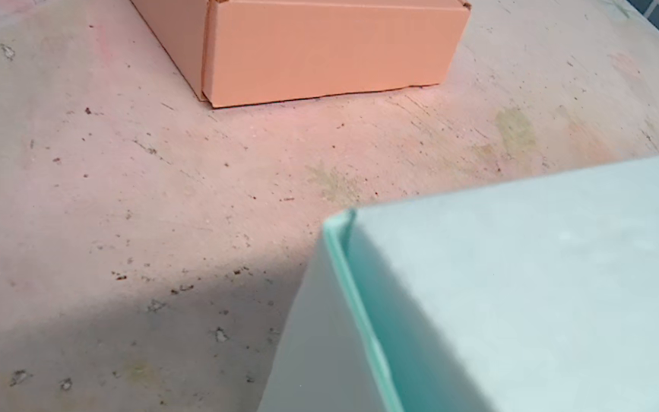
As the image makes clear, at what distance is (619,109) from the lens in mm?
395

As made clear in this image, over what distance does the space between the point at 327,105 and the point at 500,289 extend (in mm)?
221

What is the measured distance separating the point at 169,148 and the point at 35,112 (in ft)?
0.145

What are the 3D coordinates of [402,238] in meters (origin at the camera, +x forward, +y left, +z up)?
(0.065, -0.009, -0.004)

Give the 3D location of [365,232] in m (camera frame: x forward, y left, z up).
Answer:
(0.066, -0.005, -0.004)

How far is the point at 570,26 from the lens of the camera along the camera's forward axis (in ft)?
1.553

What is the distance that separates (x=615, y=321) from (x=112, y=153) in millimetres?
192

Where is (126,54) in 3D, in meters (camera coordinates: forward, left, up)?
(0.251, 0.083, 0.056)

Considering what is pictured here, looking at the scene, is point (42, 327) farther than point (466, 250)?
Yes

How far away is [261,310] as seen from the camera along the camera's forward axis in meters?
0.180

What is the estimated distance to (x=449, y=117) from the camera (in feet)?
0.995

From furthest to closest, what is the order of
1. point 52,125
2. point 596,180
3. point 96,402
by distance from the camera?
point 52,125, point 96,402, point 596,180

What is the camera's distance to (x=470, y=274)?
0.202 ft

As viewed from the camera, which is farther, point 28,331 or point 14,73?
point 14,73

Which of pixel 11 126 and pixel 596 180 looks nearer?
pixel 596 180

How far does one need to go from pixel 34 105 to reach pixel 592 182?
20.0cm

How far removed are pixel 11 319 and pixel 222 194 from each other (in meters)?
0.081

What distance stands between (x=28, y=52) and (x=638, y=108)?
40.7cm

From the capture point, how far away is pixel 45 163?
198 mm

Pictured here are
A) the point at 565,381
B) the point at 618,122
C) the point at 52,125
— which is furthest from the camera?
the point at 618,122

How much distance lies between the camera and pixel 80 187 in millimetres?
195

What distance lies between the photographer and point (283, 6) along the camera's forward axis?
232 millimetres

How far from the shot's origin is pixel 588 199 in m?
0.079
